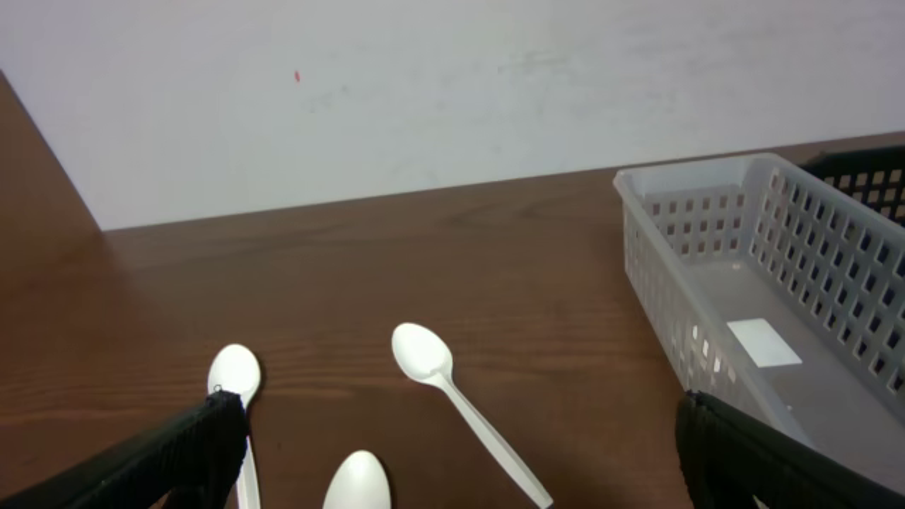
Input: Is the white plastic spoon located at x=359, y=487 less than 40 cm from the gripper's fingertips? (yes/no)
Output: Yes.
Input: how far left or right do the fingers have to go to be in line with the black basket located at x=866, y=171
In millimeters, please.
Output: 312 mm right.
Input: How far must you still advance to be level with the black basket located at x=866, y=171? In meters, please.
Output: ~0.268 m.
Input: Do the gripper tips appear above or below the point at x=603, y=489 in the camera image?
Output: Above.
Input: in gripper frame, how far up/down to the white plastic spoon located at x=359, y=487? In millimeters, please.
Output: 156 mm down.
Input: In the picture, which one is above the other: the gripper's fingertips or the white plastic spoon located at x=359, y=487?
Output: The gripper's fingertips.
